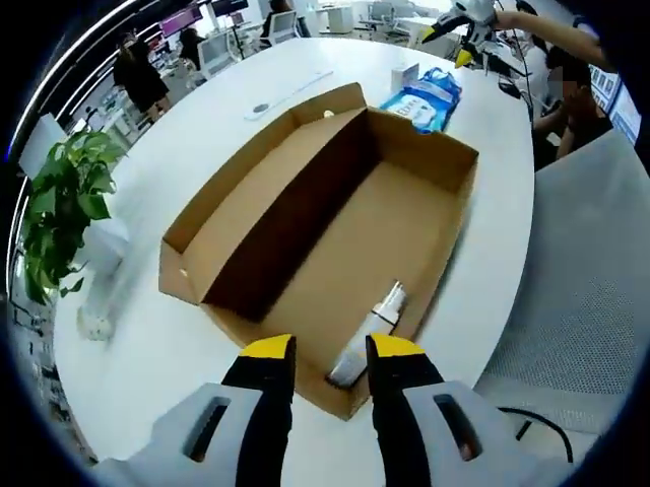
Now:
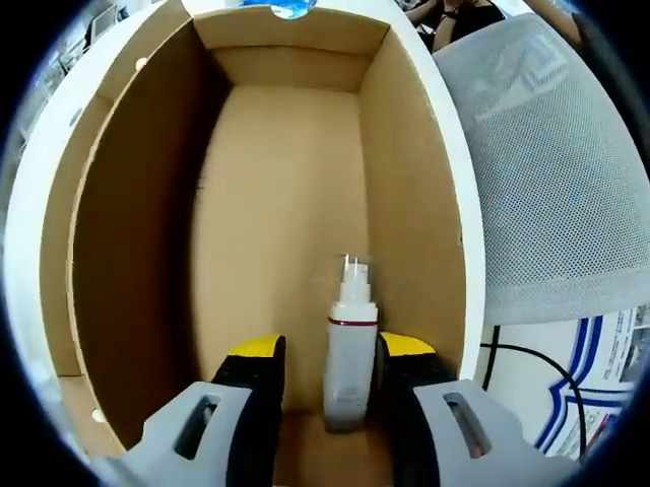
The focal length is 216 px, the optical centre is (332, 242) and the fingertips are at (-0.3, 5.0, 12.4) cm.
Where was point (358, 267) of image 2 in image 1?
[400, 291]
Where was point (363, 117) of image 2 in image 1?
[451, 211]
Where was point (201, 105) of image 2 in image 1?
[358, 164]
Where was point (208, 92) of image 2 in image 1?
[365, 157]
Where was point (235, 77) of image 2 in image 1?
[384, 155]
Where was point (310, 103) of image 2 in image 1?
[422, 192]
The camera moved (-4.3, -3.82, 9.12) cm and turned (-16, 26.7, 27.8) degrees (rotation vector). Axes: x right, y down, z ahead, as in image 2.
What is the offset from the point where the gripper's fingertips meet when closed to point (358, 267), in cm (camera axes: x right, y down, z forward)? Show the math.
In image 1: (400, 291)
Lens distortion: too large to triangulate
Estimated depth ≈ 13.0 cm
Right of the camera = (x - centre x) · depth / focal length = (358 - 332) · 13.0 / 216 = 1.6 cm
Down from the camera = (y - centre y) · depth / focal length = (267 - 242) · 13.0 / 216 = 1.5 cm
Offset = (right, down, depth) - fingertips = (1.6, 1.5, 13.0) - (-0.3, 5.0, 12.4) = (1.9, -3.5, 0.6) cm
Between the fingers? no
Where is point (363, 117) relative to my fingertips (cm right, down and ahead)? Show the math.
In image 1: (451, 211)
Lens distortion: too large to triangulate
Estimated depth ≈ 16.3 cm
Right of the camera ≈ 2.7 cm
Down from the camera ≈ -10.9 cm
Offset = (right, down, depth) - fingertips = (2.7, -10.9, 16.3) - (-0.3, 5.0, 12.4) = (3.0, -15.9, 3.9) cm
Between the fingers? no
